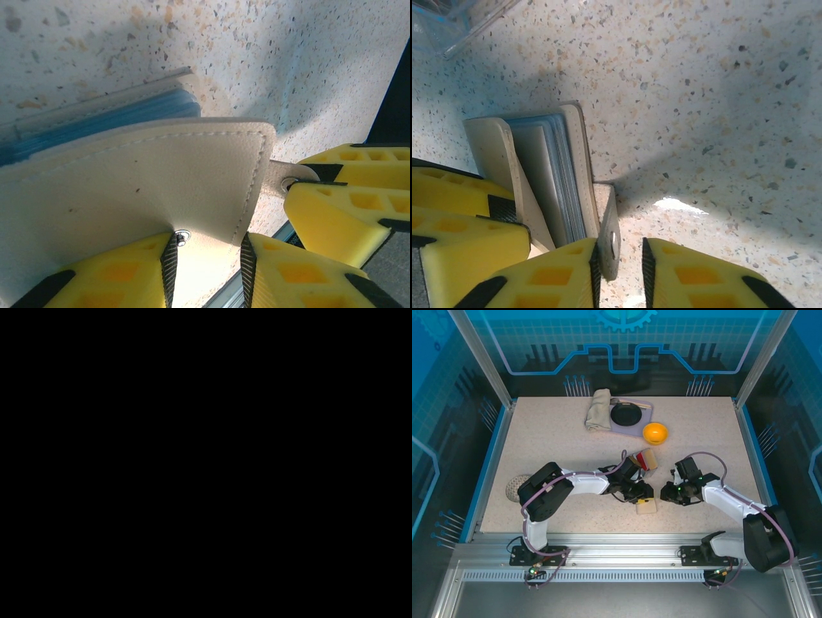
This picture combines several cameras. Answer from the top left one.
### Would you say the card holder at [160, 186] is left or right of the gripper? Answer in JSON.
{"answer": "left"}

